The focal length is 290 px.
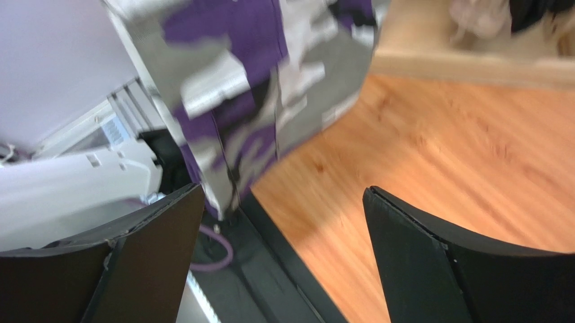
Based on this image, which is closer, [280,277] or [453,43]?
[280,277]

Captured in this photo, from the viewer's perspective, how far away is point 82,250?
0.066 meters

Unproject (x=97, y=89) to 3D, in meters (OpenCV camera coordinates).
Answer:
(-0.390, -0.148, 0.600)

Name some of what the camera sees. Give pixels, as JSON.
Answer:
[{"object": "cloth", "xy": [269, 87]}]

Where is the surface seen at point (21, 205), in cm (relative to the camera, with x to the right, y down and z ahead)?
(-24.1, 4.1, 26.4)

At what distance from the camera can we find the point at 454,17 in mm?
452

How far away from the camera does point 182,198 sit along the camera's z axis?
4.91 inches

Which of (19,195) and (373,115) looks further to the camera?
(373,115)

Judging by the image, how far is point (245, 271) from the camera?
0.441 meters

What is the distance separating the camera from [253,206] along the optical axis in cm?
48.5

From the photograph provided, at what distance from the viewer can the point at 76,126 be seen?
23.74 inches

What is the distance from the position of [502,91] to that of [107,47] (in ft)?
2.397

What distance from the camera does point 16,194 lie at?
0.260 metres

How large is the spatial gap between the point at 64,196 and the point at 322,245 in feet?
1.094

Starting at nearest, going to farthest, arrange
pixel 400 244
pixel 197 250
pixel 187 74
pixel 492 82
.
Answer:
pixel 400 244 → pixel 187 74 → pixel 197 250 → pixel 492 82

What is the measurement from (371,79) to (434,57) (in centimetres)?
11.0

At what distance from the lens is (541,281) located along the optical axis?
4.9 cm

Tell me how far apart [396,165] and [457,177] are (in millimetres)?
94
